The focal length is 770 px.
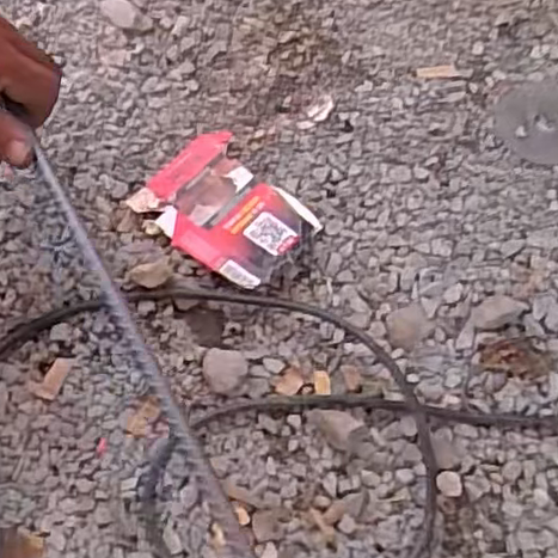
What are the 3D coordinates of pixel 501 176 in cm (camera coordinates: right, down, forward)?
(15.2, -7.1, 53.8)

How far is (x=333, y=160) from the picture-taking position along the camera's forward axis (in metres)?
0.539

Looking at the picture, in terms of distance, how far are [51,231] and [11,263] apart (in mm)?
34

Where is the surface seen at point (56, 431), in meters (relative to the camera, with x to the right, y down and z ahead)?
(-0.136, 0.093, 0.470)

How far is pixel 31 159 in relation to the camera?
0.425 m

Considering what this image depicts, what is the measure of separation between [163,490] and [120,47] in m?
0.326

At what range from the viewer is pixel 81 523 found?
1.478ft

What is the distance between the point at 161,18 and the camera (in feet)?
1.927

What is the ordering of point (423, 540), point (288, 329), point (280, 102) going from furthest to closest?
point (280, 102)
point (288, 329)
point (423, 540)

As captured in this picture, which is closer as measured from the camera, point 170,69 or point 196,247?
point 196,247

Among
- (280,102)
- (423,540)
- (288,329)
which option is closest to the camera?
(423,540)

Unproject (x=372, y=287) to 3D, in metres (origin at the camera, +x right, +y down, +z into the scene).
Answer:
(0.060, 0.005, 0.508)

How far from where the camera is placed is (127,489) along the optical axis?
0.458 meters

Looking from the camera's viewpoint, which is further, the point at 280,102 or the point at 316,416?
the point at 280,102

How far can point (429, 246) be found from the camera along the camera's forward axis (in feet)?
1.689

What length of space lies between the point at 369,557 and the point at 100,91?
363mm

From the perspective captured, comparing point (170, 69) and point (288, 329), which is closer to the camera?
point (288, 329)

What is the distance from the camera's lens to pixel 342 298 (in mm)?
506

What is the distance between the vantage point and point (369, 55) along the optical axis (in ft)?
1.896

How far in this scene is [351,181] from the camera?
0.533 meters

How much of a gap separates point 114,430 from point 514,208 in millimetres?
300

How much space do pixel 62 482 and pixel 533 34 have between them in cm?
46.0

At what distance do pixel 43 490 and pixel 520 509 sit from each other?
0.277 meters
